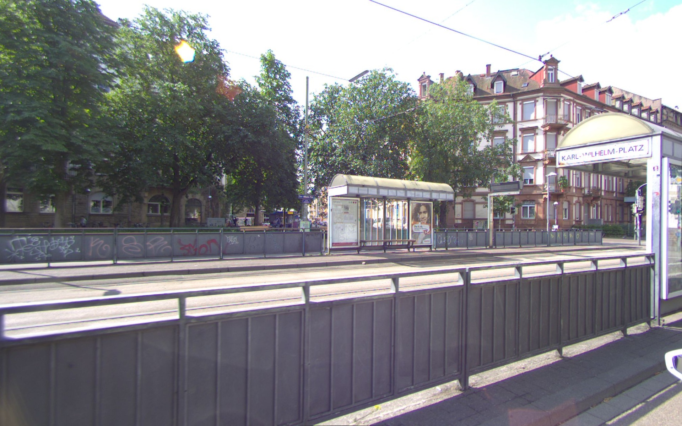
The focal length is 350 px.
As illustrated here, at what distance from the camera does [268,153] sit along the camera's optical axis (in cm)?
2090

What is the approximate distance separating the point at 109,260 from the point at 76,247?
2.70 ft

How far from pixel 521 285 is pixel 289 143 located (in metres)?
19.9

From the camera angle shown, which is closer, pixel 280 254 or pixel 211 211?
pixel 280 254

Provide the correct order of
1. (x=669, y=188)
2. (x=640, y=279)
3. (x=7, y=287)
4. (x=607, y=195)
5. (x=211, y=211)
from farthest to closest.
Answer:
(x=607, y=195), (x=211, y=211), (x=7, y=287), (x=669, y=188), (x=640, y=279)

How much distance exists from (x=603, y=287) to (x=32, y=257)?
11.9 m

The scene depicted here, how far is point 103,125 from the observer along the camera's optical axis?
1906 centimetres

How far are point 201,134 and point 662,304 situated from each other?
70.6ft

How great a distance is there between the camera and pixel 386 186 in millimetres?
12939

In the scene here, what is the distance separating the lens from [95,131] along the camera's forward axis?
16.7 metres

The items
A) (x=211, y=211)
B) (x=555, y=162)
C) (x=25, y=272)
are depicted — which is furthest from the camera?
(x=211, y=211)

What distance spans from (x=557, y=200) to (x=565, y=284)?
138 feet

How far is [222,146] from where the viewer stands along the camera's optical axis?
22510 millimetres

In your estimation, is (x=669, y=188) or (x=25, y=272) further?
(x=25, y=272)

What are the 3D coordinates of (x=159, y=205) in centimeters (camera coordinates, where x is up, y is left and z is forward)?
(93, 1730, 3288)

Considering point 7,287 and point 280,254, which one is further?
point 280,254

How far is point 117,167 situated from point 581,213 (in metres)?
47.6

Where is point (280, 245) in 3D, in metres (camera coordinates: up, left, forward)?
(-1.00, 2.21, 12.23)

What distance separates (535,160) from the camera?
130 ft

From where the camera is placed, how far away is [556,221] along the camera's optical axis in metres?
39.5

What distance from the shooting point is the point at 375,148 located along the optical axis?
2400 cm

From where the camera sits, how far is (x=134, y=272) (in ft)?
27.3

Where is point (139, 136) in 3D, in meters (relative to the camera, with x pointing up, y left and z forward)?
(4.24, 11.38, 19.47)
